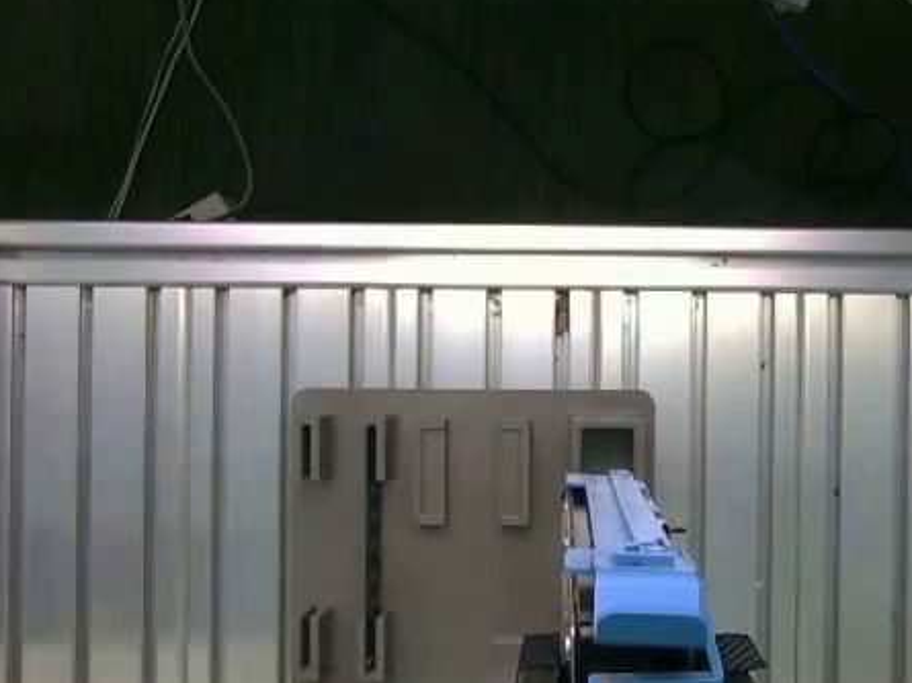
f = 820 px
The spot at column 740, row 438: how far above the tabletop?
0.0 cm
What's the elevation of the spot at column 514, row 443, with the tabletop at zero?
1.7 cm
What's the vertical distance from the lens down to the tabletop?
47.4 cm
